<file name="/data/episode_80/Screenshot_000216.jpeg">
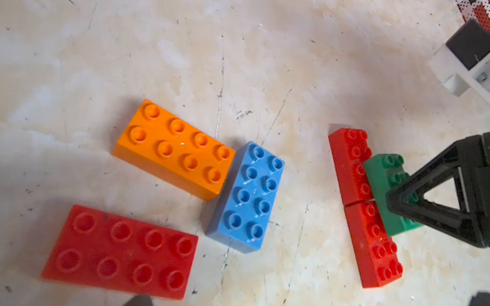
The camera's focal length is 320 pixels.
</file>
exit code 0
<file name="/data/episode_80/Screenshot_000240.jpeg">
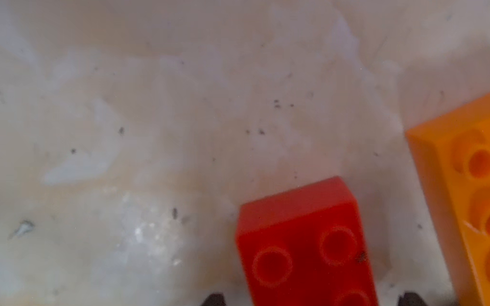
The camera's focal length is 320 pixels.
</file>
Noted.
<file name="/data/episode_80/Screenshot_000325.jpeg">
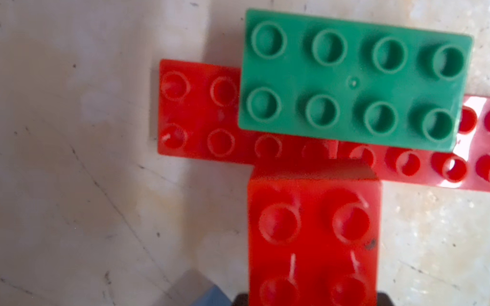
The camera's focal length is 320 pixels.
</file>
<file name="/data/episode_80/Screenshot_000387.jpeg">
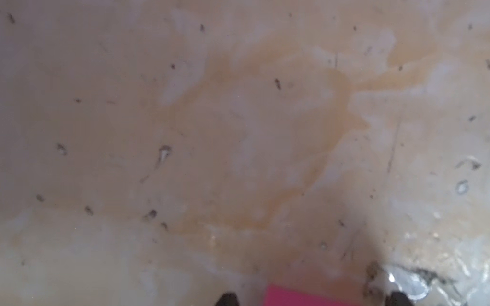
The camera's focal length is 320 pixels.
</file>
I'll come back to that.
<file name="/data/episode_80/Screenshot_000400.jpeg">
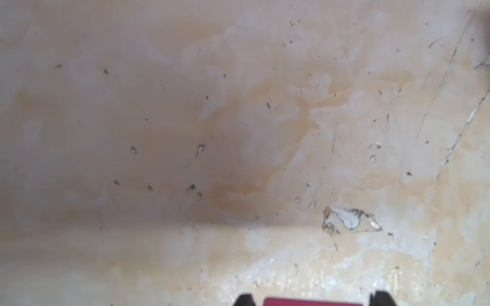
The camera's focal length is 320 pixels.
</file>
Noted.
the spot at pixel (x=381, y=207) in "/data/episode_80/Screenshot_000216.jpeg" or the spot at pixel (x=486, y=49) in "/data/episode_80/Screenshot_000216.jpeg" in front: The spot at pixel (x=486, y=49) in "/data/episode_80/Screenshot_000216.jpeg"
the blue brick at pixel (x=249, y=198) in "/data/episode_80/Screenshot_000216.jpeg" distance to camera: 8in
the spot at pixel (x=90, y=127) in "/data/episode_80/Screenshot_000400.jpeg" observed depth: 7in
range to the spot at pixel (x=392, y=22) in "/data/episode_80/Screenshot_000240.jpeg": 3in
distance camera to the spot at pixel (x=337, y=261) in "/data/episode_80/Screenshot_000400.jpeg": 7in
